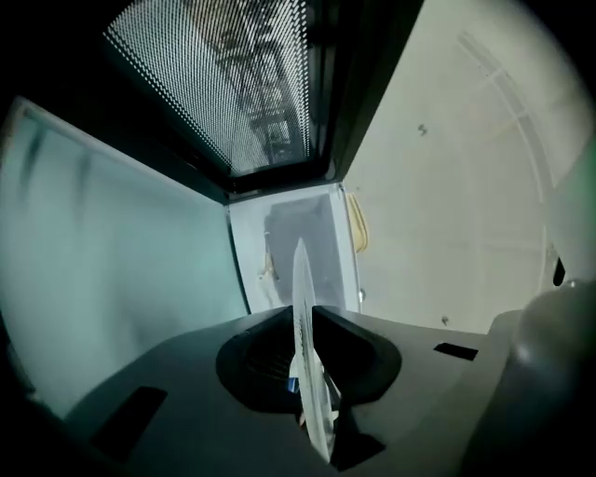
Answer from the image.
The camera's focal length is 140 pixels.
the spot at pixel <385, 247> depth: 3.76 m.
the spot at pixel <303, 205> z-depth: 0.27 m.
distance from camera to the spot at pixel <413, 252>: 2.79 m.
